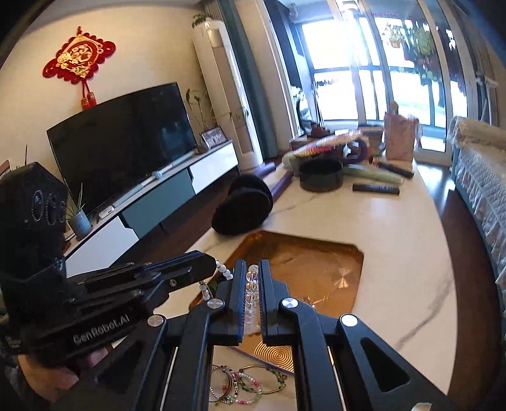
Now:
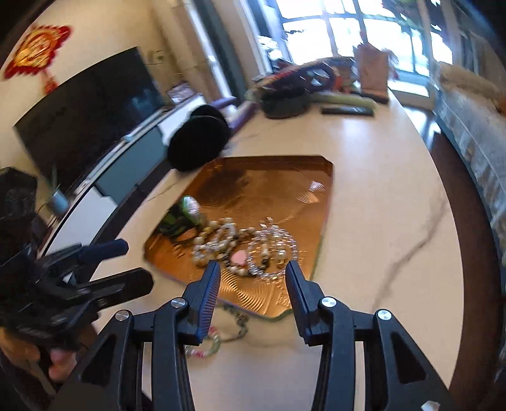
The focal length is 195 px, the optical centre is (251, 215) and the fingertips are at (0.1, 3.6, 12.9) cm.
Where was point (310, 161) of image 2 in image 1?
[343, 248]
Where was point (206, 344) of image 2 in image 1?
[249, 395]
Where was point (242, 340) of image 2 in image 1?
[280, 393]
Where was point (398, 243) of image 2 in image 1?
[406, 323]
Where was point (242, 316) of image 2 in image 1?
[282, 375]
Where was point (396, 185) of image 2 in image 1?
[412, 271]
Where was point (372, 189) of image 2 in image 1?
[392, 275]
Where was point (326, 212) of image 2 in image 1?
[354, 299]
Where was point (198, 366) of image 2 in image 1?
out of view
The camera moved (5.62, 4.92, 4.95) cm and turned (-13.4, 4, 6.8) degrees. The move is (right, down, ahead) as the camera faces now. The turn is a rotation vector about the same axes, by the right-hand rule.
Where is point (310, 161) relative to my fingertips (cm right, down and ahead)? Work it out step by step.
Same point in image 1: (343, 248)
Lens distortion: too large to triangulate
Depth by eye ≈ 31.2 cm
Right of the camera ≈ 9.9 cm
Down from the camera ≈ -9.1 cm
From the fingertips = (right, down, depth) - fingertips = (9.9, -9.1, 31.2) - (0.1, 3.6, 12.9) = (9.8, -12.7, 18.3) cm
If I closed now, would that point be between the fingertips? no
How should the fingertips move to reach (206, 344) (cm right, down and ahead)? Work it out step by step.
Same point in image 1: (249, 395)
Lens distortion: too large to triangulate
Depth by eye ≈ 17.5 cm
Right of the camera ≈ -4.9 cm
Down from the camera ≈ 14.2 cm
From the fingertips = (right, down, depth) - fingertips = (-4.9, 14.2, 17.5) - (0.1, 3.6, 12.9) = (-5.0, 10.6, 4.6) cm
If I closed now, would that point be between the fingertips? no
